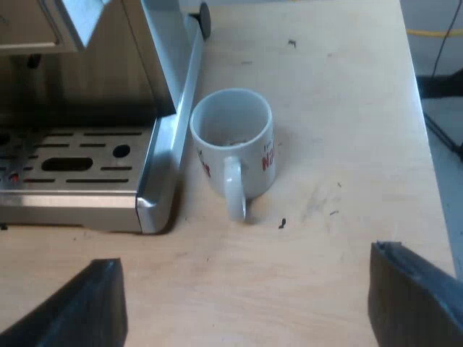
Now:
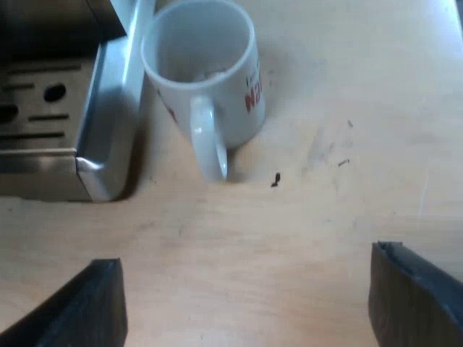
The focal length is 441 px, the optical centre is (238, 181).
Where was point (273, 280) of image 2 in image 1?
[279, 297]
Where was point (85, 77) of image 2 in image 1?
[145, 141]
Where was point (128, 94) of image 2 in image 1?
[174, 156]
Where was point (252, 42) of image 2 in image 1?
[269, 120]
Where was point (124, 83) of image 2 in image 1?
[171, 147]
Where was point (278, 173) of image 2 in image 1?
[284, 219]
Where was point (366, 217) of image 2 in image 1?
[351, 254]
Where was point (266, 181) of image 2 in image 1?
[275, 224]
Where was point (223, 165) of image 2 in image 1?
[244, 210]
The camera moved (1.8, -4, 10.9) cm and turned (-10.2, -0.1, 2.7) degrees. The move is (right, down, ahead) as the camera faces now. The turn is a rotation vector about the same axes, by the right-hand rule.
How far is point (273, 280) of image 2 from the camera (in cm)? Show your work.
In image 1: (279, 297)
Lens distortion: small
Without the rotation = (279, 297) rotated by (10.2, 0.1, -2.7) degrees = (282, 214)
Parallax in y = 214 - 280 = -66 px
Pixels from centre = 214 - 181 = 33 px
Depth = (focal length * move down - pixels from centre * move ahead) / parallax = (441 * (-4) - 33 * 10.9) / (-66) = (-1764 - 359.7) / (-66) = -2123.7 / (-66) = 32.2 cm
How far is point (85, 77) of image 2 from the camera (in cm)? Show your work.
In image 1: (145, 141)
Lens distortion: small
Without the rotation = (145, 141) rotated by (10.2, 0.1, -2.7) degrees = (139, 64)
Parallax in x = 139 - 85 = 54 px
Pixels from centre = 139 - 238 = -99 px
Depth = (focal length * move right - pixels from centre * move ahead) / parallax = (441 * 1.8 - (-99) * 10.9) / 54 = (793.8 - (-1079.1)) / 54 = 1872.9 / 54 = 34.7 cm
